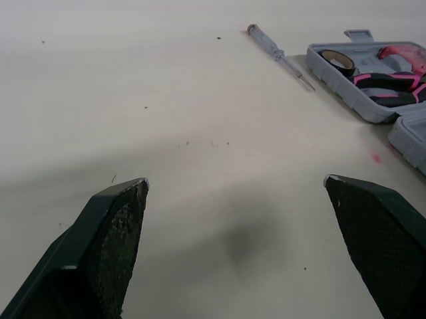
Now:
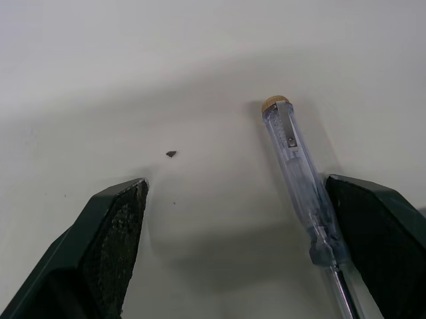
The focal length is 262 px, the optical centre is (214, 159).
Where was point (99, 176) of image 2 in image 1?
[198, 35]
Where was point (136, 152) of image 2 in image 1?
[209, 31]
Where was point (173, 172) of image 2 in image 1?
[225, 37]
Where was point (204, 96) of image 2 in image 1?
[227, 20]
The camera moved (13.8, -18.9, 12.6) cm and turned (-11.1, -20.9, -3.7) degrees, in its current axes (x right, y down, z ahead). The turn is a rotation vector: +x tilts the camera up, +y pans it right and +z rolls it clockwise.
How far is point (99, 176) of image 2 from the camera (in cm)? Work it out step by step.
Same point in image 1: (198, 35)
Lens distortion: small
With the camera's turn undone = (198, 35) rotated by (11.1, 20.9, 3.7) degrees = (312, -42)
Shift in y = -42 - 176 = -218 px
Pixels from centre = -42 - 159 = -201 px
Depth = (focal length × move down - pixels from centre × move ahead) / shift = (262 × (-18.9) - (-201) × 12.6) / (-218) = (-4951.8 - (-2532.6)) / (-218) = -2419.2 / (-218) = 11.1 cm
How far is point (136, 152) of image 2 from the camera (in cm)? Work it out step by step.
Same point in image 1: (209, 31)
Lens distortion: small
With the camera's turn undone = (209, 31) rotated by (11.1, 20.9, 3.7) degrees = (327, -50)
Shift in y = -50 - 152 = -202 px
Pixels from centre = -50 - 159 = -209 px
Depth = (focal length × move down - pixels from centre × move ahead) / shift = (262 × (-18.9) - (-209) × 12.6) / (-202) = (-4951.8 - (-2633.4)) / (-202) = -2318.4 / (-202) = 11.5 cm
